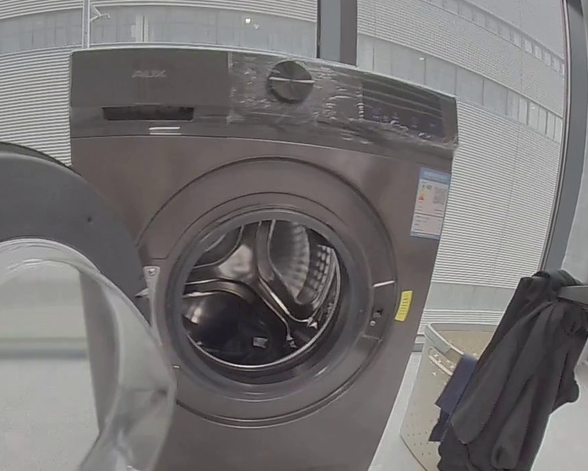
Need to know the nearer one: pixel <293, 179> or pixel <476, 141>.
pixel <293, 179>

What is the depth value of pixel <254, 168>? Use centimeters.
50.6 cm

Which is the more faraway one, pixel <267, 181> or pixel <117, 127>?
pixel <267, 181>

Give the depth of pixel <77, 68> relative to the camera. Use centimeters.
40.1 cm

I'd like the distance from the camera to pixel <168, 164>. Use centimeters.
46.1 cm

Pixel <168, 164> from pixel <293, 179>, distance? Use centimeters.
17.7 cm

